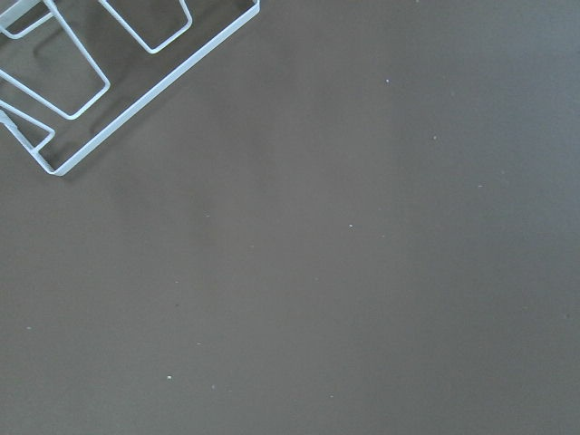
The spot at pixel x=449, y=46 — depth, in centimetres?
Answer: 38.1 cm
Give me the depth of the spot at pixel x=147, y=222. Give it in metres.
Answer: 0.365 m
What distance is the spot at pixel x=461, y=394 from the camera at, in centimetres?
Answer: 37.5 cm
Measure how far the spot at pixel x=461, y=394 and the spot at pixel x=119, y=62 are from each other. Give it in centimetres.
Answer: 42.0 cm
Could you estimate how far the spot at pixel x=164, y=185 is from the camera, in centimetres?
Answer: 36.6 cm
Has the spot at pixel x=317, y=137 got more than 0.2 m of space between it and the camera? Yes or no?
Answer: yes
